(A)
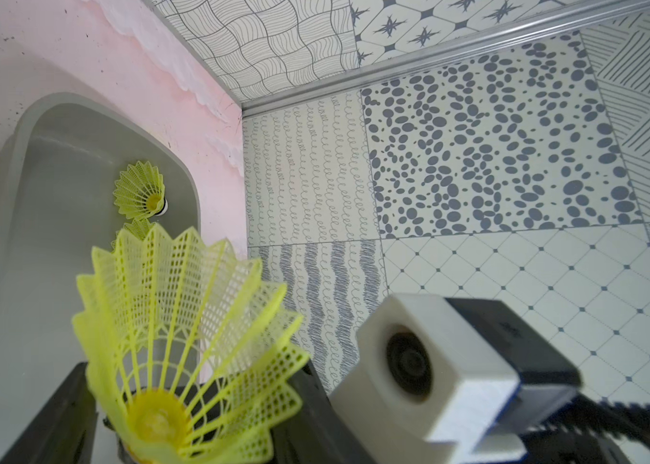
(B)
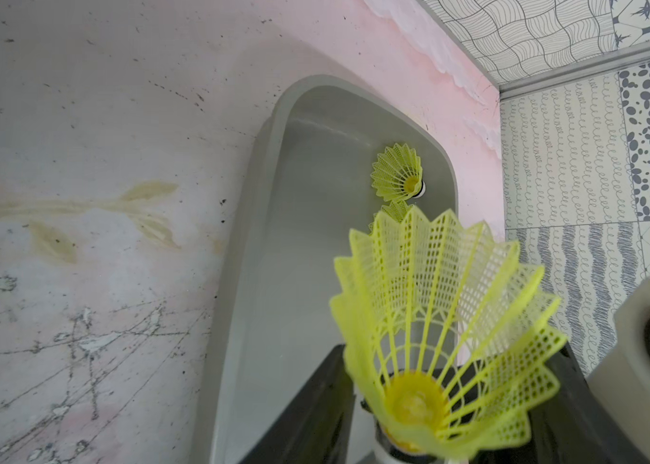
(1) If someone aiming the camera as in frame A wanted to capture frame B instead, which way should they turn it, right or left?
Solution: Left
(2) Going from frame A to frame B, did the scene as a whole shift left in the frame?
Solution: No
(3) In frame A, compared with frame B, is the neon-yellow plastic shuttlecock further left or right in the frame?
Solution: Left
